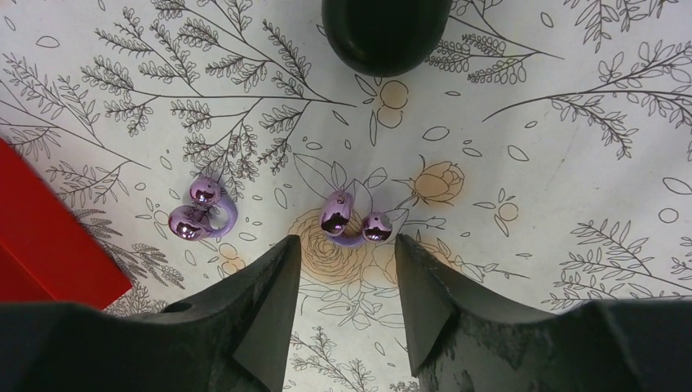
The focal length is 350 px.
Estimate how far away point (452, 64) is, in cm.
12.4
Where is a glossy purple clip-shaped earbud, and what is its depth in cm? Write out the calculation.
Location: (188, 220)
Edges: (186, 240), (221, 193)
Span in the image = √((221 - 186)² + (240 - 193)²) = 59 px
Real span ≈ 2.6 cm
Distance = focal length · real span / span in the image = 350 · 2.6 / 59 = 15.4 cm
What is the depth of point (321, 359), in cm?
18.6
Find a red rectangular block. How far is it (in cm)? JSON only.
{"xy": [56, 265], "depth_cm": 16.4}
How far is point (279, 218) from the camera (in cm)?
16.0
